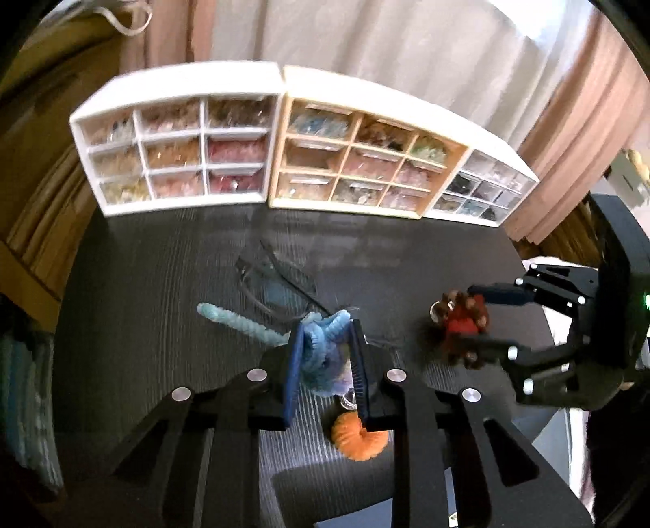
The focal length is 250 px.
Range to the black table at [163, 284]?
16.8cm.
If I'm looking through this camera, how far away is the fuzzy teal stick at [240, 323]?
14.7cm.
How far into the scene is the orange fuzzy pumpkin charm at [358, 439], counting from the camera?
12.6cm.
Camera-to-eyeglasses at [276, 280] range?
19.7cm.
How far back from the lens is pixel [254, 68]?
16.8cm.
